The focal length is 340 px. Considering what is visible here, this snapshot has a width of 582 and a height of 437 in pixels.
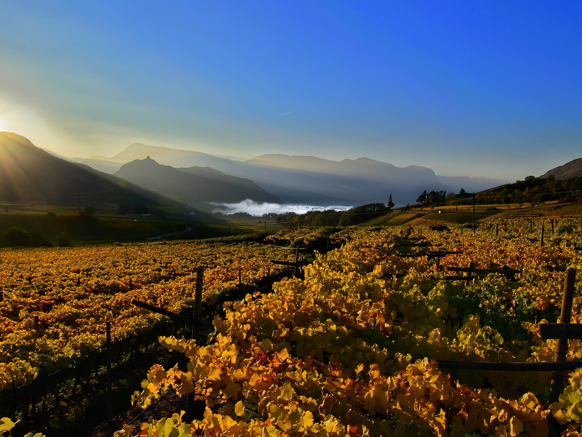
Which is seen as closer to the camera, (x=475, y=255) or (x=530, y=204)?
(x=475, y=255)

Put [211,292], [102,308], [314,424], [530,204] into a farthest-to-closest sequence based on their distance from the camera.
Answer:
[530,204]
[211,292]
[102,308]
[314,424]

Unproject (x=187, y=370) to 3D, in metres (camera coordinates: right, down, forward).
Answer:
(-1.01, 1.48, 3.09)

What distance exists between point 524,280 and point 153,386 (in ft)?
34.1

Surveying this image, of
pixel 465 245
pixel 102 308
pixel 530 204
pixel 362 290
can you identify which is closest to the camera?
pixel 362 290

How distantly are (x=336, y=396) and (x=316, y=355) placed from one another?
1.15 meters

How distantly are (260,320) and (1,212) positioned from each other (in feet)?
307

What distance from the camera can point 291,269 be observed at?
927 inches

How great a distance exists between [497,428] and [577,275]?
9.80 meters

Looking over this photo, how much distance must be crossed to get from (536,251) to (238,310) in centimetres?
1313

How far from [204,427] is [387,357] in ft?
8.10

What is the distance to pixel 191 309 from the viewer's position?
13712mm

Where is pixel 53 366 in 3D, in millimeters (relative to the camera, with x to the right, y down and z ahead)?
(-6223, 3879, 7968)

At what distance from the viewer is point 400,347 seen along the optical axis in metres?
4.37

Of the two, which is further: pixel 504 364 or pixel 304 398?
pixel 504 364

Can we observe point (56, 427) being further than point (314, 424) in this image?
Yes

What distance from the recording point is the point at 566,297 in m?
4.10

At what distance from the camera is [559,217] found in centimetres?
3806

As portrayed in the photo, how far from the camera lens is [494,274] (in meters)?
10.9

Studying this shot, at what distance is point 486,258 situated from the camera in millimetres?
13920

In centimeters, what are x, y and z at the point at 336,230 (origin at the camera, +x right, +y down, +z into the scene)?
(652, 207, 5263)

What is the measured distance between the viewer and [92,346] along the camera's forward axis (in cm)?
907

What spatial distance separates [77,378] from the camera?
8759mm
